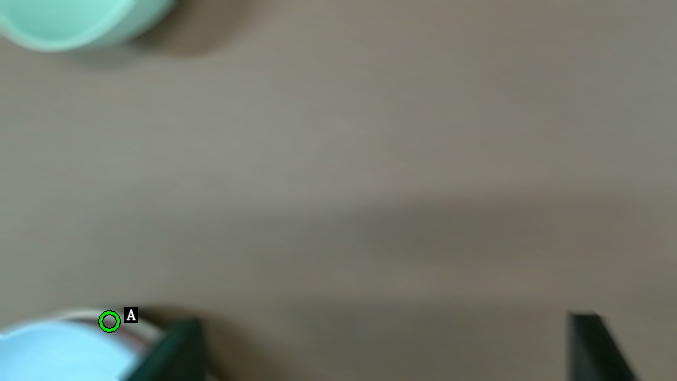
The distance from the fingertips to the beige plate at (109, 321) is 23.7cm.
